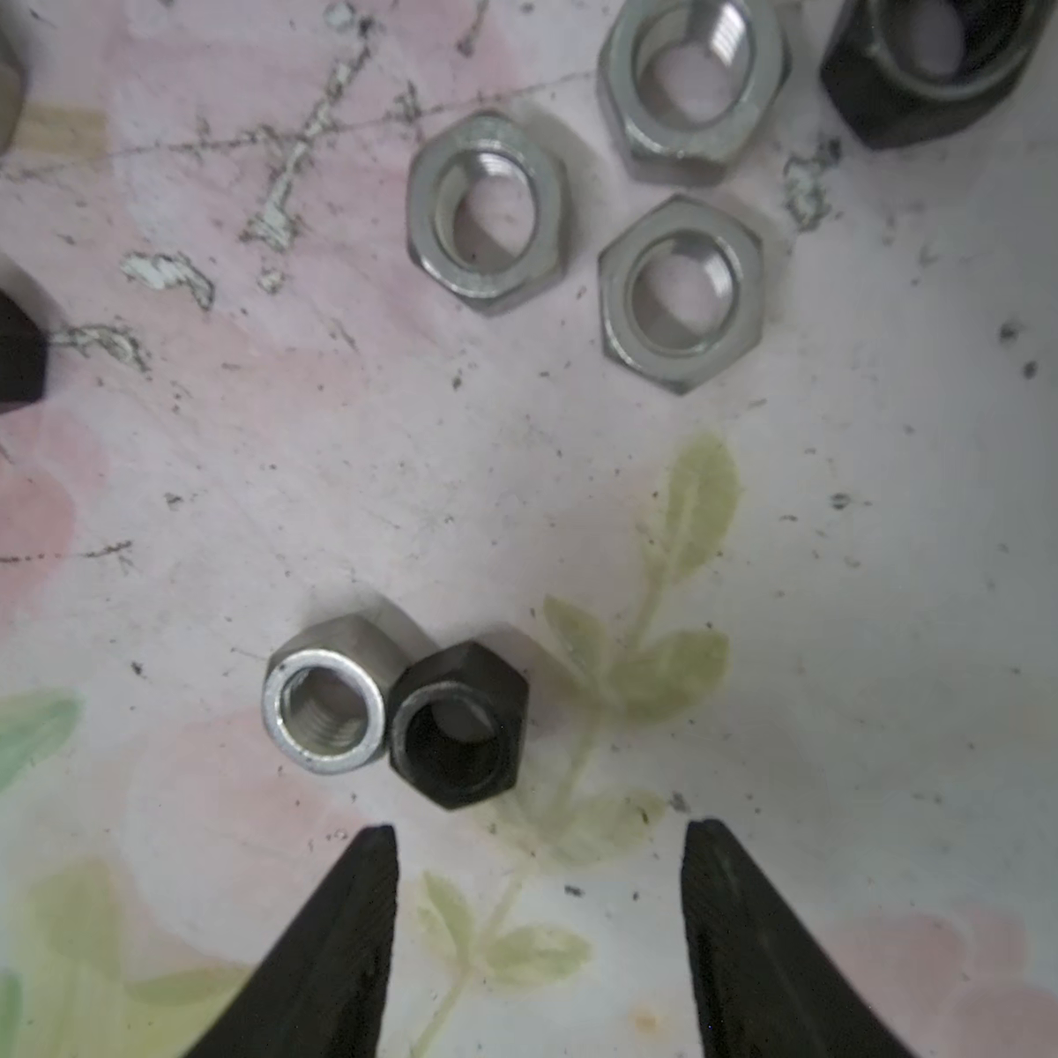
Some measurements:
Edge to edge, the silver nut at <481, 148> spans 2.7cm.
